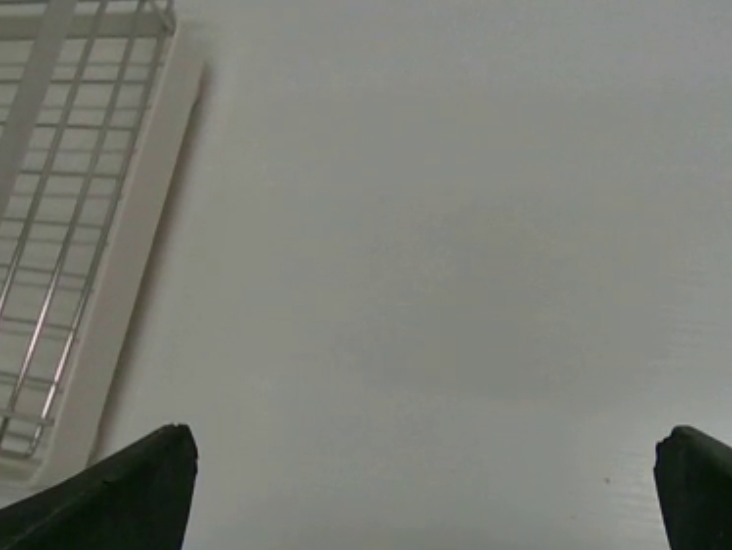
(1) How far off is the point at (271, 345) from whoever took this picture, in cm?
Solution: 42.7 centimeters from the camera.
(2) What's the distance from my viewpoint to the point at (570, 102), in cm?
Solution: 40.6 centimeters, roughly.
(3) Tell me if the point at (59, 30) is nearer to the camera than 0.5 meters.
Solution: yes
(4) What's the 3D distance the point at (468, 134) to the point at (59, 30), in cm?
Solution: 20.7 centimeters
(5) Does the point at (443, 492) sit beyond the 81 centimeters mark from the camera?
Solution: no
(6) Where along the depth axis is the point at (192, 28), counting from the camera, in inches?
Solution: 21.0 inches.
